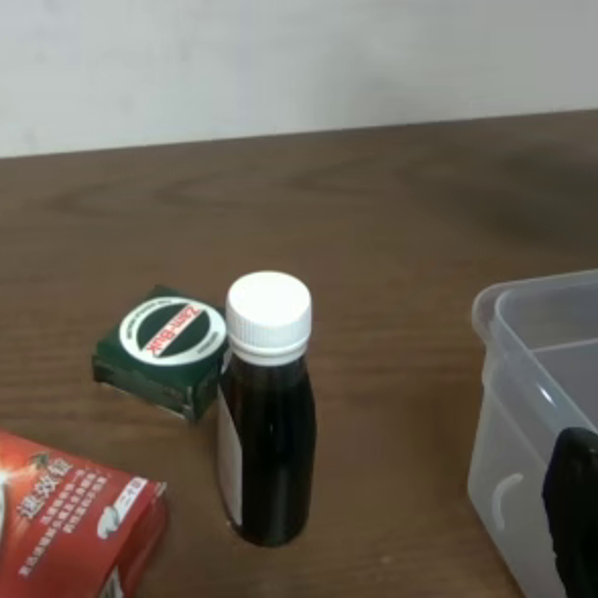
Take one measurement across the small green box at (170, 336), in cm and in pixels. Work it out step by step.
Physical span ≈ 6.1 cm
Endpoints: (144, 397), (188, 297)
Span in the image = √((188 - 144)² + (397 - 297)²) = 109 px
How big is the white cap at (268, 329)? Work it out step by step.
Physical span ≈ 3.3 cm
Endpoints: (268, 271), (268, 365)
Span in the image = 365 - 271 = 94 px
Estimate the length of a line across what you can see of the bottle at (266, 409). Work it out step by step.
Physical span ≈ 3.6 cm
Endpoints: (218, 409), (314, 409)
Span in the image = 314 - 218 = 96 px
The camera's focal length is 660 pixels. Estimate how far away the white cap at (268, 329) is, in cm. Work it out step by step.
Depth = focal length × physical span / span in the image = 660 × 3.3 / 94 = 23.2 cm
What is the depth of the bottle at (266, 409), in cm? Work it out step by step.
Depth = focal length × physical span / span in the image = 660 × 3.6 / 96 = 24.8 cm
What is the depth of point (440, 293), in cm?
41.4
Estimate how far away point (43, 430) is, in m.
0.327
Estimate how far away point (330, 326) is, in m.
0.390
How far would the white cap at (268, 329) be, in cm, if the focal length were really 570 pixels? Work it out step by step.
Depth = focal length × physical span / span in the image = 570 × 3.3 / 94 = 20.0 cm
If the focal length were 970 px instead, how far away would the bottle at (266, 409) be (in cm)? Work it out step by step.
Depth = focal length × physical span / span in the image = 970 × 3.6 / 96 = 36.4 cm
